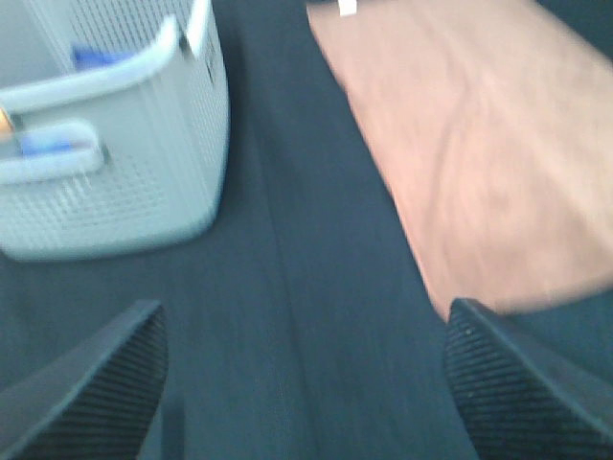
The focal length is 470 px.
point (126, 208) depth from viewpoint (metres)	0.438
greater camera distance (point (417, 135), point (17, 137))	point (417, 135)
camera-to-towel @ (479, 154) distance (metres)	0.514
depth reading for point (250, 169) (metres)	0.539
deeper object, point (606, 92) vs point (606, 365)	point (606, 92)
point (592, 184) depth (metres)	0.471
estimated 3D distance, point (606, 92) to the towel @ (479, 154) (metres)	0.188
